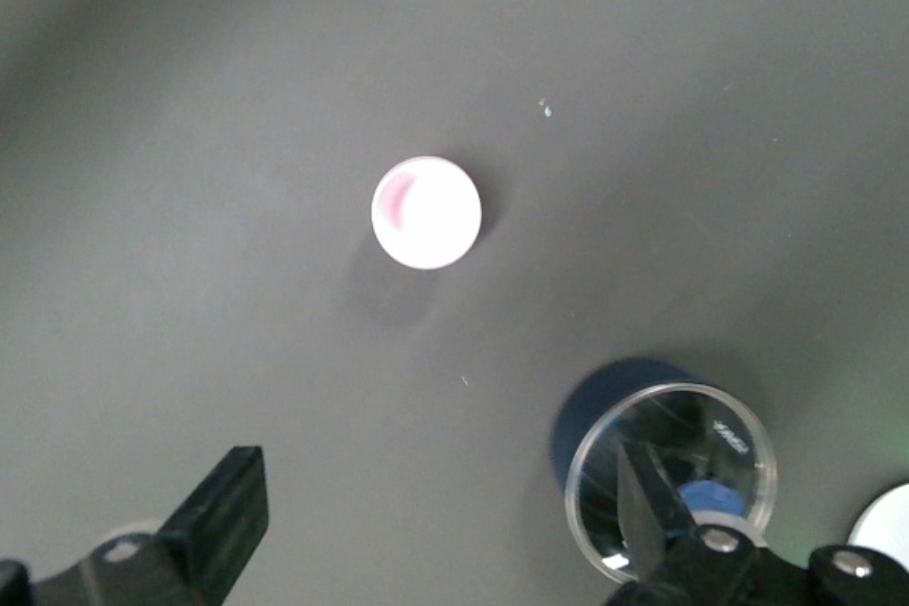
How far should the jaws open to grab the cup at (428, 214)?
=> Approx. 8.7 centimetres.
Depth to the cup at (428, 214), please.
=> Approx. 48.3 centimetres.
